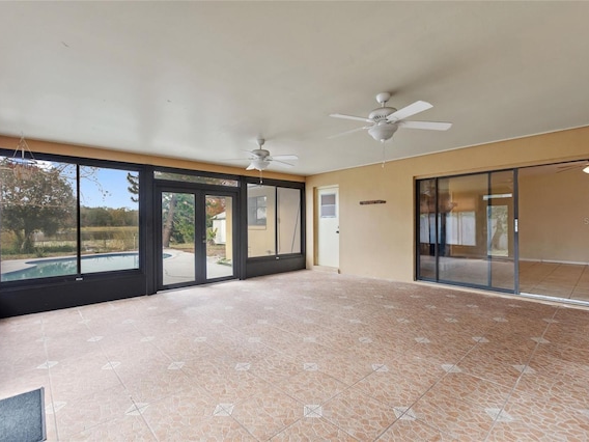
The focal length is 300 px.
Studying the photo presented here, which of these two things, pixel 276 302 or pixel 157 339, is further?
pixel 276 302

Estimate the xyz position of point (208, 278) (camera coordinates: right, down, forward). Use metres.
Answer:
(-1.94, 1.30, 6.62)

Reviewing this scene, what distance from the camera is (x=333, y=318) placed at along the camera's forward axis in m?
4.22

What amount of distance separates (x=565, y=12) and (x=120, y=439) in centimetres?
408

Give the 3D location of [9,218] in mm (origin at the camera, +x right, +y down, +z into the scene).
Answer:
(-4374, -40, 4450)

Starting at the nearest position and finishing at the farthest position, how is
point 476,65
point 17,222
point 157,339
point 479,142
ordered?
point 476,65
point 157,339
point 17,222
point 479,142

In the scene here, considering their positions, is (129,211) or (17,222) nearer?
(17,222)

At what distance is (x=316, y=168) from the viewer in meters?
7.57

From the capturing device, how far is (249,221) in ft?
24.3

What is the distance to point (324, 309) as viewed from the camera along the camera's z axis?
4.63 m

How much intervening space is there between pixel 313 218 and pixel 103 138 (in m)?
5.49

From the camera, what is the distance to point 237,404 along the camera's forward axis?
2.23m

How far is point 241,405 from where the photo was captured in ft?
7.29

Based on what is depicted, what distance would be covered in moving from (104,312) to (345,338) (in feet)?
12.2

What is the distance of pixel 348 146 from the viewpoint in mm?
5438

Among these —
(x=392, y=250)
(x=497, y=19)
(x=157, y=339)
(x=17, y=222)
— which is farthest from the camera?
(x=392, y=250)

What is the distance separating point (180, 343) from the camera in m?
3.31

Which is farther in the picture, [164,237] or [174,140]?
[164,237]

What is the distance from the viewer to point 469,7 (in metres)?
1.98

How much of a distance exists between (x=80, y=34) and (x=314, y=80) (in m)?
1.93

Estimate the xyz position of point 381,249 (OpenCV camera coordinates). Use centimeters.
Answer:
(204, 68, 704)

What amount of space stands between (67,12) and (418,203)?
637 cm

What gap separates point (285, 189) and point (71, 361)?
6197mm
